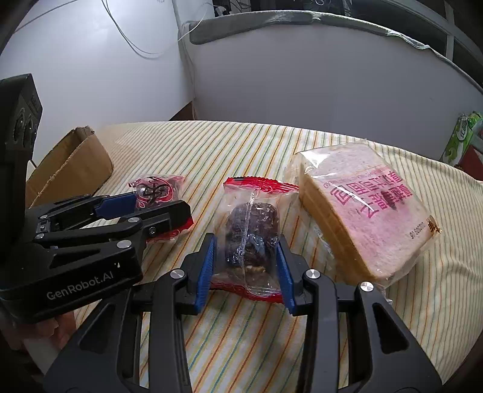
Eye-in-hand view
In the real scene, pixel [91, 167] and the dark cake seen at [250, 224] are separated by 20.7 cm, point to point.
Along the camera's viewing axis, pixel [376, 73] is 37.4 cm out.
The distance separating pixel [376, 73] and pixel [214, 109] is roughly 62.4 cm.
